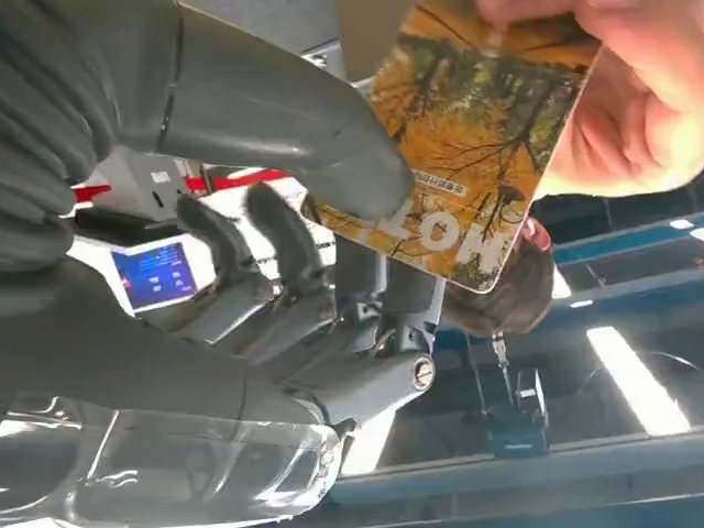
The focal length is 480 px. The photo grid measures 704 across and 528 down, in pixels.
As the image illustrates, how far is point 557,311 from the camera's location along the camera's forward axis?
400.4 centimetres

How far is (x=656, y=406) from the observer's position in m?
2.339

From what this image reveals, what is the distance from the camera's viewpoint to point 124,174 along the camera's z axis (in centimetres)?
128.9

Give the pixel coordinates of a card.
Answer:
(459, 144)

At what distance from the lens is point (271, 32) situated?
9.458 feet

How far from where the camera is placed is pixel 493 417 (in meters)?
2.154

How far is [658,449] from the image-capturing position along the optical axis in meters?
2.060

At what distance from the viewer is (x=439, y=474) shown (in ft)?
7.839

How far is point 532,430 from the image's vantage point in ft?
6.740
